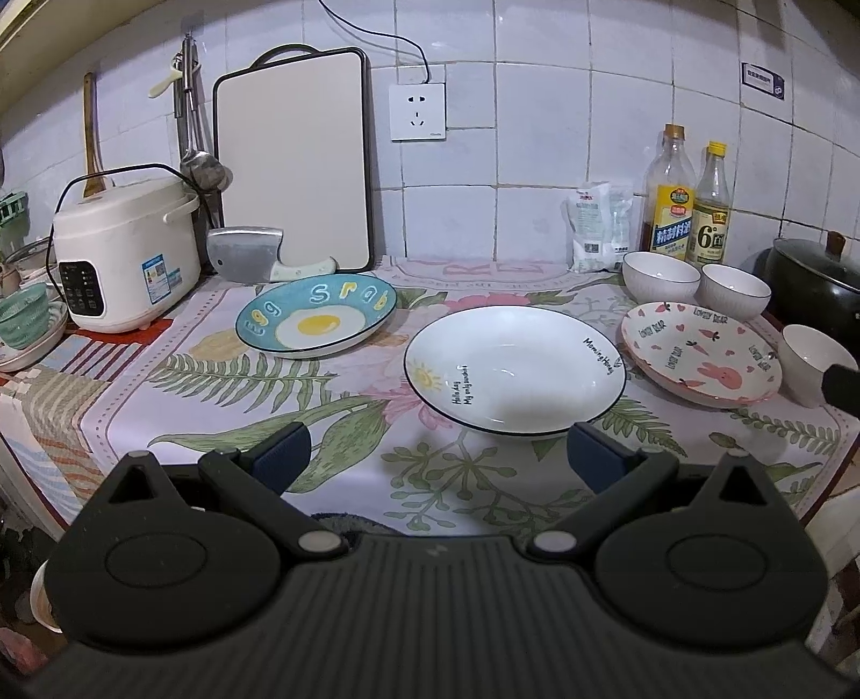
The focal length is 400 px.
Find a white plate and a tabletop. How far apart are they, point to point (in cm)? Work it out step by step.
White plate: pixel (514, 371), depth ≈ 38.2 cm
Tabletop: pixel (226, 409), depth ≈ 35.1 cm
Offset in the image plane ≈ 28.2 cm
Depth offset = 38.2 - 35.1 = 3.1 cm
Total distance = sqrt(offset in the image plane^2 + depth offset^2) = sqrt(28.2^2 + 3.1^2) = 28.4 cm
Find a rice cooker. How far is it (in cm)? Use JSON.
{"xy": [121, 258], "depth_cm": 43.2}
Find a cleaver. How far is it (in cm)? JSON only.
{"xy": [253, 261], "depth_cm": 62.3}
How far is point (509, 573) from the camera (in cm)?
5.2
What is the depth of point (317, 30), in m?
0.488
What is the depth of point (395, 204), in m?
0.638
